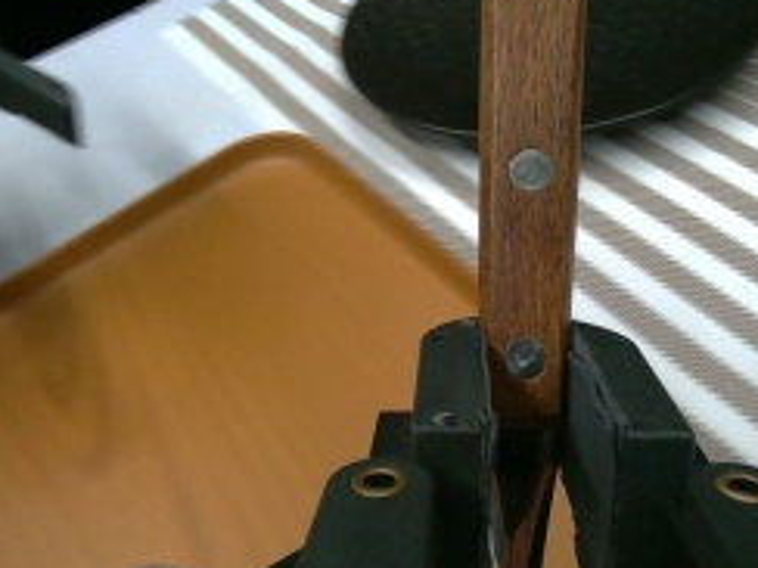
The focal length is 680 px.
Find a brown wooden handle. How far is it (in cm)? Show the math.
Pixel: (532, 63)
Edge pixels: (481, 186), (574, 188)
Span in pixels = √((574 - 481)² + (188 - 186)²) = 93 px
True span ≈ 1.2 cm
Distance from the camera = focal length · true span / span in pixels = 680 · 1.2 / 93 = 8.8 cm
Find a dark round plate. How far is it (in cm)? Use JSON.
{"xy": [681, 7], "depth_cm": 32.4}
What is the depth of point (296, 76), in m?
0.368
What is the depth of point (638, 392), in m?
0.079
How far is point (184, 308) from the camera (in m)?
0.274
